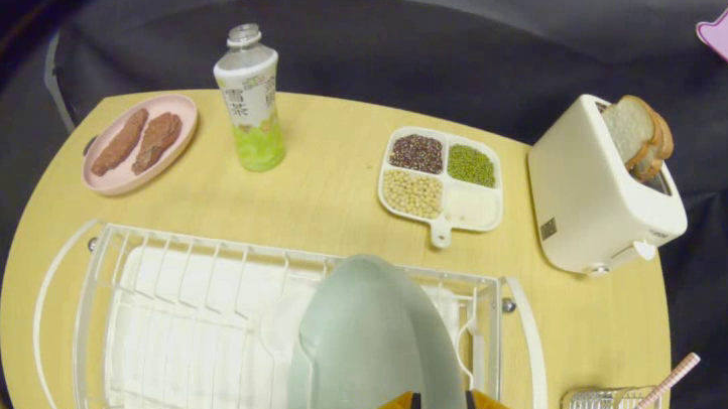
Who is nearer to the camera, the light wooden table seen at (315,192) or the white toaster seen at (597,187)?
the white toaster
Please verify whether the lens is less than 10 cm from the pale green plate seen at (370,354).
no
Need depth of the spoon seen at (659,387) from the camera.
approximately 16.1 cm
